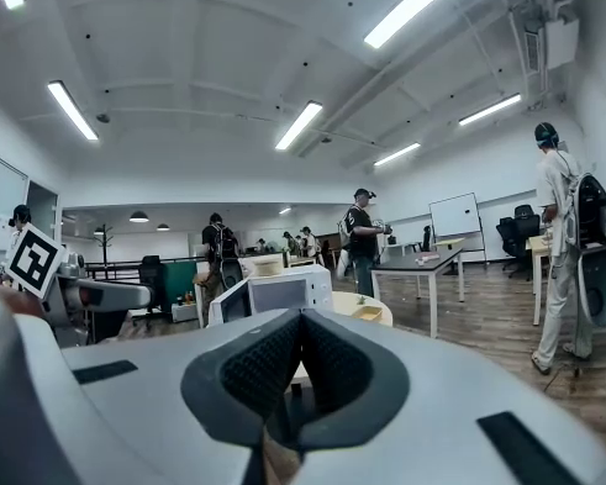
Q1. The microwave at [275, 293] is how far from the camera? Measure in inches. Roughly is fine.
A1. 41 in

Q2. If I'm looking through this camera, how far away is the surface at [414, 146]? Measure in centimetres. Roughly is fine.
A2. 329 cm

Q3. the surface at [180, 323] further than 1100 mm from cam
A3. Yes

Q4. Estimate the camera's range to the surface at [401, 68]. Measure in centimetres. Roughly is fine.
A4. 187 cm

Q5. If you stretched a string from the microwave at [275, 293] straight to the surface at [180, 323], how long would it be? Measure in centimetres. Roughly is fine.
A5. 279 cm

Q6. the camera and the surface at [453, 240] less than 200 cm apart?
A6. No

